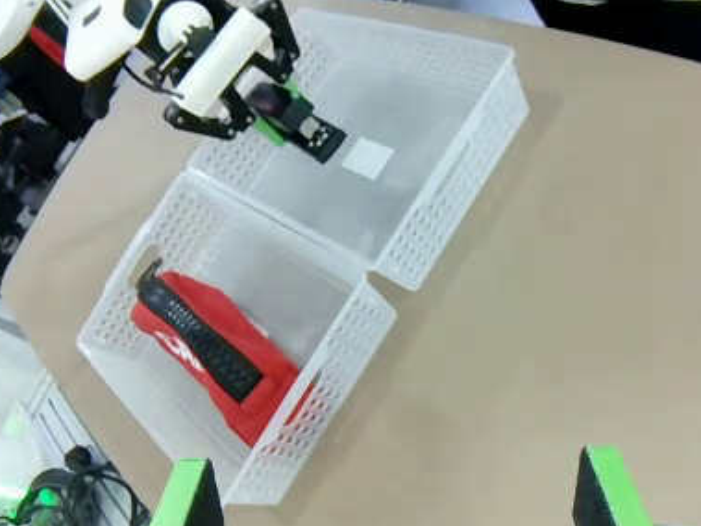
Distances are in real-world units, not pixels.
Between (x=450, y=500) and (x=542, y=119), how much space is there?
1.062 feet

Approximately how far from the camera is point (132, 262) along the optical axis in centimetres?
67.3

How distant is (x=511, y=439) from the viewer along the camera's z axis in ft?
1.491

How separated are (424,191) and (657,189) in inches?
7.03

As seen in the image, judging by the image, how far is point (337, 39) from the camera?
690mm

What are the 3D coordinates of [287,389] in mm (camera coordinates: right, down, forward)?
(-50, 100, 523)

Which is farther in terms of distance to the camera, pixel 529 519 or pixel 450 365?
pixel 450 365

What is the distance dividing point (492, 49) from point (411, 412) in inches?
11.73

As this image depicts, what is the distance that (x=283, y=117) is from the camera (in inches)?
20.76

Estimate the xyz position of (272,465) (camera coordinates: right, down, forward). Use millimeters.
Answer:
(-61, 157, 503)

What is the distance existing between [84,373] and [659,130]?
66.8 centimetres

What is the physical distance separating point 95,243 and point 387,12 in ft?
1.569

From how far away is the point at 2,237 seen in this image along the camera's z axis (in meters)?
2.624

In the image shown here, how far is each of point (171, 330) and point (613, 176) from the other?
1.261 ft

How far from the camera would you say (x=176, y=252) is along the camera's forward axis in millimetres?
700

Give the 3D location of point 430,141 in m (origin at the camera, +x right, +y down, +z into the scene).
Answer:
(0.073, -0.112, 0.610)

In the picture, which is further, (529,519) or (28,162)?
(28,162)

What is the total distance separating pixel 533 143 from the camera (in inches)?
21.60

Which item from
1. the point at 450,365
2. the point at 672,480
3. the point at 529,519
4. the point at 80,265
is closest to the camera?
the point at 672,480

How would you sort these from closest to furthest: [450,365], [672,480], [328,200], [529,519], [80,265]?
1. [672,480]
2. [529,519]
3. [450,365]
4. [328,200]
5. [80,265]

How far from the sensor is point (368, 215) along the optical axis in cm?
61.5

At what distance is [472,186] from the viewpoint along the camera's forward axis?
0.545m

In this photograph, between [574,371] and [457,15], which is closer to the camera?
[574,371]
